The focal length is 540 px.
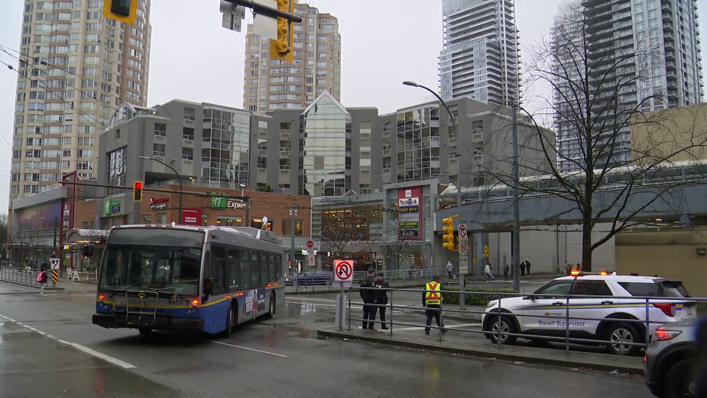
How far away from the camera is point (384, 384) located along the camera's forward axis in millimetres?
8625

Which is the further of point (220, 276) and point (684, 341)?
point (220, 276)

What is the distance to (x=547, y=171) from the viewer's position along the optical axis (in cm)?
1858

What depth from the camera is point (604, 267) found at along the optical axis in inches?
2251

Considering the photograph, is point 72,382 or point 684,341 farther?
point 72,382

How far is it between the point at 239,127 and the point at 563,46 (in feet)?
203

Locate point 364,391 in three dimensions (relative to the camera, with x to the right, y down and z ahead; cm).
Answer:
(16, 291, 816)

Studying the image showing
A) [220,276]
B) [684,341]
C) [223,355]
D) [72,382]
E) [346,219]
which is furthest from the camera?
[346,219]

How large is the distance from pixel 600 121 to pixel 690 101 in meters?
3.53

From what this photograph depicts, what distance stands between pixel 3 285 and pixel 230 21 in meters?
40.2

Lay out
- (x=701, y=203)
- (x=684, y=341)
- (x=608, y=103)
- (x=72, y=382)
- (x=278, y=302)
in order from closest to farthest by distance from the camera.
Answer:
(x=684, y=341) < (x=72, y=382) < (x=608, y=103) < (x=278, y=302) < (x=701, y=203)

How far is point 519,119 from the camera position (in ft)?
74.6

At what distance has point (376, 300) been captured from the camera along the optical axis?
1534 centimetres

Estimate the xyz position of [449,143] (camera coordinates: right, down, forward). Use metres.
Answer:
(12.58, -7.17, 70.19)

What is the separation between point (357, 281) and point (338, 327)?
2879cm

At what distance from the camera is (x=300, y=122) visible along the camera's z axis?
77.9 metres

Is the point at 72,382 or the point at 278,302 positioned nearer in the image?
the point at 72,382

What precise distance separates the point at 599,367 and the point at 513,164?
341 inches

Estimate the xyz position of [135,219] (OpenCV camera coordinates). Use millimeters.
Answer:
(-25759, 2449, 63594)

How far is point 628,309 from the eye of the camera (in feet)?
37.1

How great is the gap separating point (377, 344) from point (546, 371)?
177 inches

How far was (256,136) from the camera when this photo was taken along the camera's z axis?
76438mm

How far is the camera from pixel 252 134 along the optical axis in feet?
249
